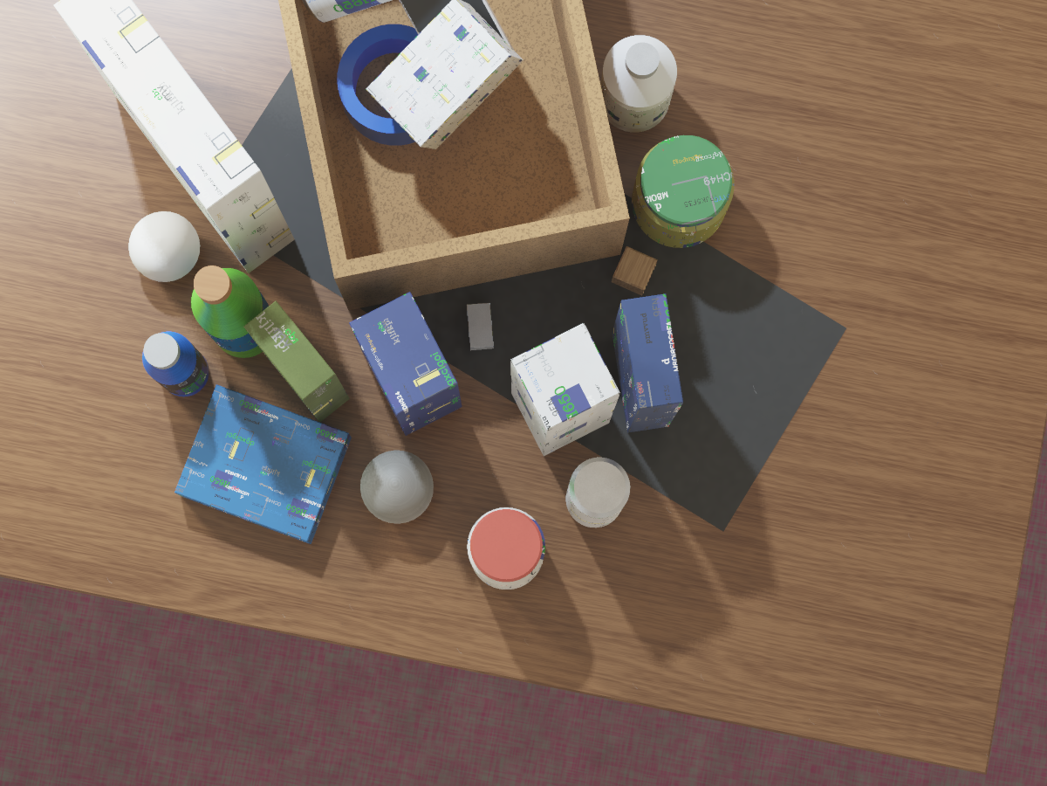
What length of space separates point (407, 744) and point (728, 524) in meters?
0.954

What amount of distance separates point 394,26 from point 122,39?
33.0cm

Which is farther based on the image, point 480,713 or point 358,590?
point 480,713

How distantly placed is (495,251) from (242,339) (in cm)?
24.0

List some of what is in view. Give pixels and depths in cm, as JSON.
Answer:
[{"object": "box", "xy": [646, 363], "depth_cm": 192.6}]

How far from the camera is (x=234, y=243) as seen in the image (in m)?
1.988

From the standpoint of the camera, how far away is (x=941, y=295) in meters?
2.125

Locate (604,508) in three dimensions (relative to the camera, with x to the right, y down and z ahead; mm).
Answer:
(70, 100, 1964)

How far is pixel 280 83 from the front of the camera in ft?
7.044

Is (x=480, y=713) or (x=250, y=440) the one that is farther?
(x=480, y=713)

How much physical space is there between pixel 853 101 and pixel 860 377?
0.865 feet

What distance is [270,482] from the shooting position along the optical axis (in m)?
2.060

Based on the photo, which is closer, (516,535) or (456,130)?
(516,535)

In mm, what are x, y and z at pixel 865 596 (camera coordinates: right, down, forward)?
(315, 187, 2089)

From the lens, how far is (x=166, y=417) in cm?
210.7

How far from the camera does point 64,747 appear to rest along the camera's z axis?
292.2cm

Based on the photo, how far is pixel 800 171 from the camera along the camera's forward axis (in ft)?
7.017

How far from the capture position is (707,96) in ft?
7.045
